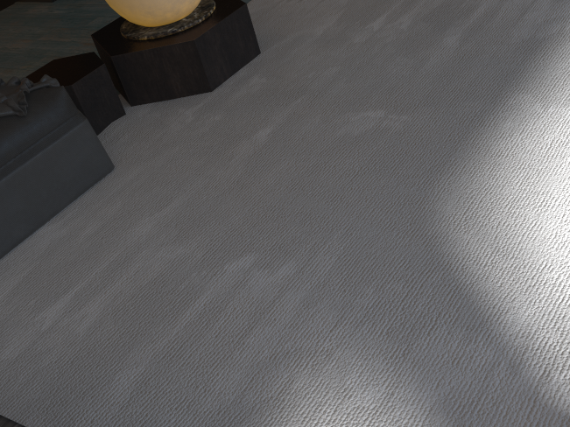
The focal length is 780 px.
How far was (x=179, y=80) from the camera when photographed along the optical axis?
129 inches

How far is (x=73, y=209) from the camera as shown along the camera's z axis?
2760 millimetres

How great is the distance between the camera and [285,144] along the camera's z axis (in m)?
2.75

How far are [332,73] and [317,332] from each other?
1486mm

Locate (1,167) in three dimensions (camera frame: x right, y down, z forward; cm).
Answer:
(-90, -14, 257)

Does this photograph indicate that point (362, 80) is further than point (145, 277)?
Yes

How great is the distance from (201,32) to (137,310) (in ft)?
4.69

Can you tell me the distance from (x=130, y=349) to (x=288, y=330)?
1.41 feet

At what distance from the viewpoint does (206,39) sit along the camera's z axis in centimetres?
322

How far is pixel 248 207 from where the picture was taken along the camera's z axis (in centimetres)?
249

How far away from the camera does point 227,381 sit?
1876 millimetres

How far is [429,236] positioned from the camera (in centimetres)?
213

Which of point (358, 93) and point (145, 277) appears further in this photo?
point (358, 93)

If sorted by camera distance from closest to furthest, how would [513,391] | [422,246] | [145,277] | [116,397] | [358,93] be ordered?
1. [513,391]
2. [116,397]
3. [422,246]
4. [145,277]
5. [358,93]

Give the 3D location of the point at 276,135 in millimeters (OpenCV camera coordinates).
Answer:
(-30, -282, 2830)

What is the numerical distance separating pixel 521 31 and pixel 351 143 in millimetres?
955

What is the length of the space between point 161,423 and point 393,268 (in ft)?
2.34

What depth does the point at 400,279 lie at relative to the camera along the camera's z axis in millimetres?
2011

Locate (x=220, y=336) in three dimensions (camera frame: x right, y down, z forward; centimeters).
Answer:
(-17, 32, 201)

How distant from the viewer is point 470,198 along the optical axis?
87.6 inches

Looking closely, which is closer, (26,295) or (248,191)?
(26,295)

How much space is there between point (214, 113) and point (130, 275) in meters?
0.98

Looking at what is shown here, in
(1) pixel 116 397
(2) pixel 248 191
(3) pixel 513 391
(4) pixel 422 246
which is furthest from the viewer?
(2) pixel 248 191
